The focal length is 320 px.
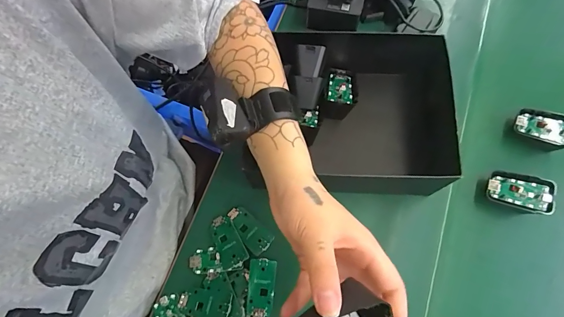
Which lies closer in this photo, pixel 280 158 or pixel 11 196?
pixel 11 196

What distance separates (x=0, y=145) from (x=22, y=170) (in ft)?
0.056

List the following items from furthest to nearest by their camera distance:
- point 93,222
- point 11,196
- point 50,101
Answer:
1. point 93,222
2. point 50,101
3. point 11,196

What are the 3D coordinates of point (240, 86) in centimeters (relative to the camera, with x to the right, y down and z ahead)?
(-4.1, -7.1, 31.9)

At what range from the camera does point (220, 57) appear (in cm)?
32.9

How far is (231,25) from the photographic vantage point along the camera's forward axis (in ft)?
1.050

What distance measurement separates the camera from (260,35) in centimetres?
32.2

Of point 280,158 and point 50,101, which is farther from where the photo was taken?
point 280,158

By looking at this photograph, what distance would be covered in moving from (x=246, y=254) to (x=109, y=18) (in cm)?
27.5

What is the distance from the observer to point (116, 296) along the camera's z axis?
1.156 feet

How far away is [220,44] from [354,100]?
0.619 feet

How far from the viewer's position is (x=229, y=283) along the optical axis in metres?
0.382

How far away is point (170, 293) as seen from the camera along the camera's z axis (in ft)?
1.267

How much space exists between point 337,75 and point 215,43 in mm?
190

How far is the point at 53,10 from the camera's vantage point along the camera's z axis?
20.5 cm

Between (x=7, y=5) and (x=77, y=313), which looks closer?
(x=7, y=5)

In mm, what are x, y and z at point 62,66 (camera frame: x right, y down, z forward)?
(-143, -60, 212)

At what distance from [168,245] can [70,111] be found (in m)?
0.250

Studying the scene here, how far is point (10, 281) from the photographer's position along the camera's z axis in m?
0.199

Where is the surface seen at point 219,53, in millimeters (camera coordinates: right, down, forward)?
(-63, -106, 329)

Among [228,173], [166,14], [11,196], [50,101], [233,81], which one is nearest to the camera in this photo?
[11,196]

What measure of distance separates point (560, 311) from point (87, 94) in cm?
55.5

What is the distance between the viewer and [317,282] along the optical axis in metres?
0.213
